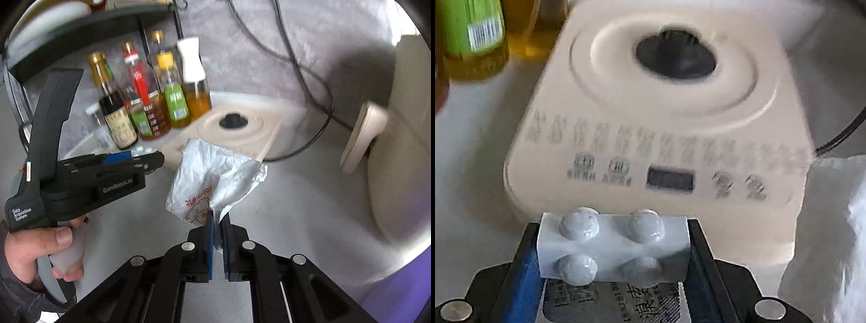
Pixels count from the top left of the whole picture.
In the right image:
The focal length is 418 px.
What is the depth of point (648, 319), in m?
0.12
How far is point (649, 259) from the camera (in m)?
0.10
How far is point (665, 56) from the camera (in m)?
0.27
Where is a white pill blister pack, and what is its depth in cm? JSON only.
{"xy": [614, 254], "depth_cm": 10.4}
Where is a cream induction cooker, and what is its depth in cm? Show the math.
Position in the image: (665, 101)
Edge pixels: (534, 91), (813, 152)
Size in the image = √((813 - 534)² + (152 - 91)²) = 286 px
Actual size ≈ 17.2 cm
Distance from the camera = focal length × actual size / size in the image = 418 × 17.2 / 286 = 25.1 cm
